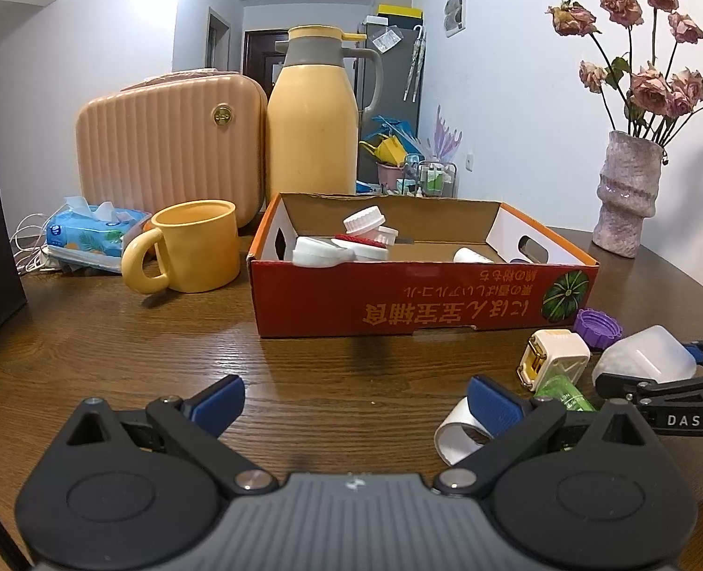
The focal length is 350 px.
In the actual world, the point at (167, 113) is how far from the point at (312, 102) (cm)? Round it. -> 20 centimeters
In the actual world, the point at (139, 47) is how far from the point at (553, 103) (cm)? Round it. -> 278 centimeters
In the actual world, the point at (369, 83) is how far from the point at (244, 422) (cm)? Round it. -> 302 centimeters
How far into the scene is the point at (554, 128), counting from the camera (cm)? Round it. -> 103 centimeters
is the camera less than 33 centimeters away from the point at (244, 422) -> Yes
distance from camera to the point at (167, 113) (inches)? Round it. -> 15 inches
